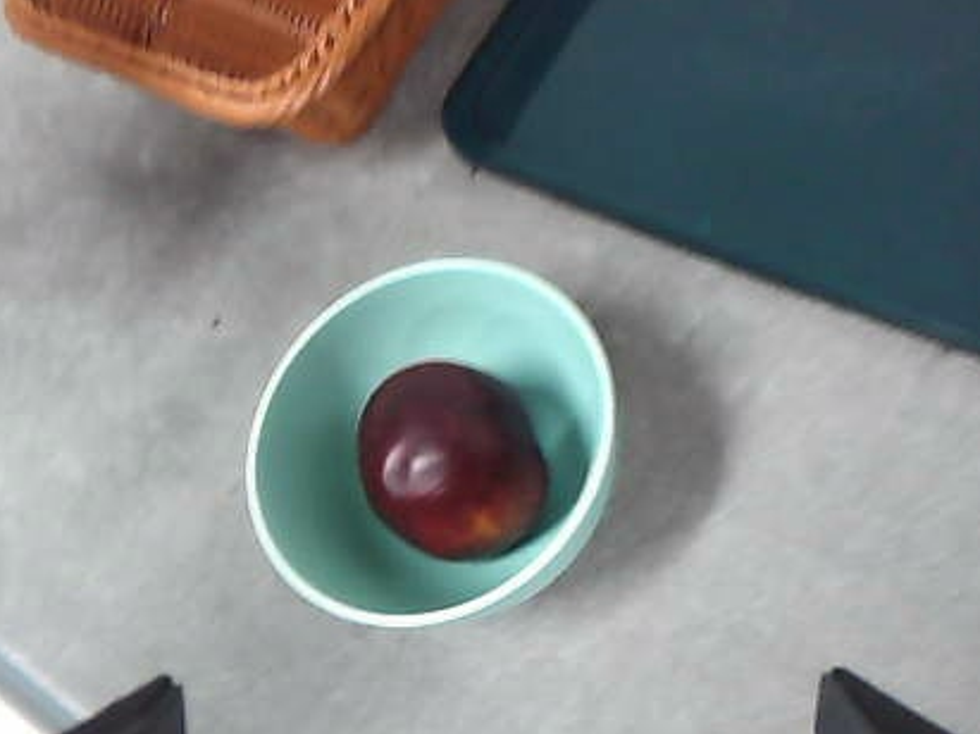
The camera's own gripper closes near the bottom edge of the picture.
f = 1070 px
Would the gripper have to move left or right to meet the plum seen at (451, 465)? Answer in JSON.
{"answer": "left"}
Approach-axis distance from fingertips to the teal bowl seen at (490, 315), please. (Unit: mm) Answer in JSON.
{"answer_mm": 245}
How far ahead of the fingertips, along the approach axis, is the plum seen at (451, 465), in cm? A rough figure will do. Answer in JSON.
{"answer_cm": 19}
